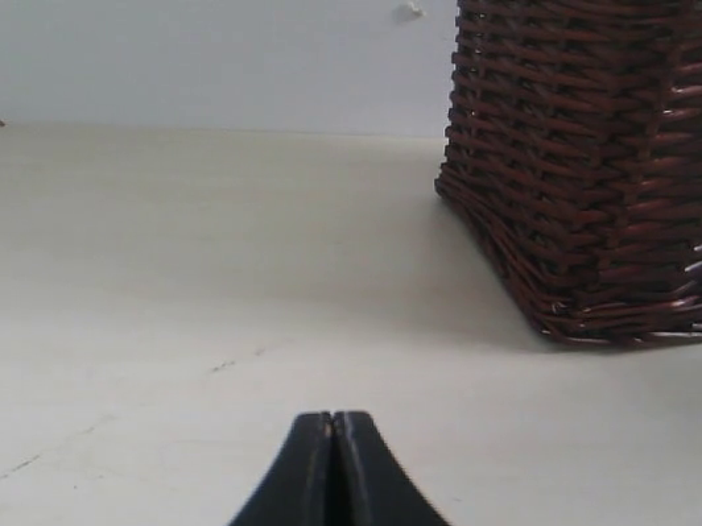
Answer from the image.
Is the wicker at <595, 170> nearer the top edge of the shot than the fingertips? Yes.
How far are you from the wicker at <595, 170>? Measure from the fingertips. 29.5 centimetres.
